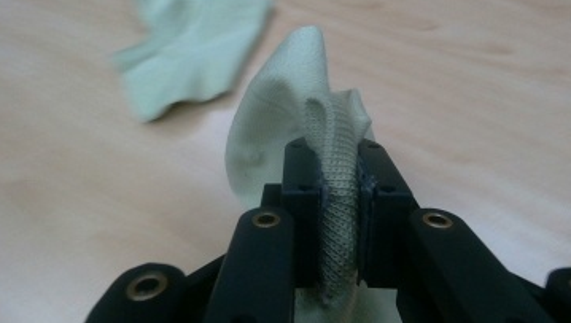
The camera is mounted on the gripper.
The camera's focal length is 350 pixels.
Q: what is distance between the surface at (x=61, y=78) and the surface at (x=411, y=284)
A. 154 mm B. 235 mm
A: B
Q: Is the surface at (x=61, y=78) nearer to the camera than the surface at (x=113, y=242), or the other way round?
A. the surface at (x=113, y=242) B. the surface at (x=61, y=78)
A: A
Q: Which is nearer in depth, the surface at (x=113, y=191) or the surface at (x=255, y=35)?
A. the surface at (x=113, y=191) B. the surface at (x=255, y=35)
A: A
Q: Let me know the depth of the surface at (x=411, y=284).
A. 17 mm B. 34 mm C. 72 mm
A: C
